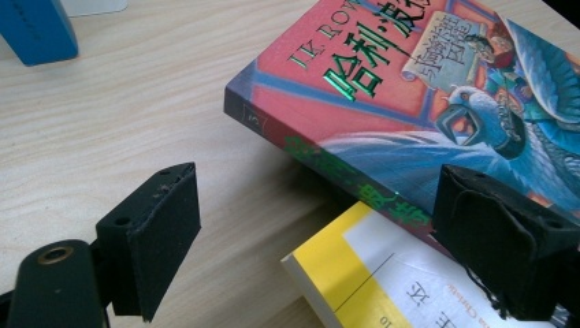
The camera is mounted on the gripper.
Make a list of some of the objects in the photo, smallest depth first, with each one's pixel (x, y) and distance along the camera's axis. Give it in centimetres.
- yellow and white book: [363, 268]; 10.2 cm
- red and blue book: [374, 97]; 12.2 cm

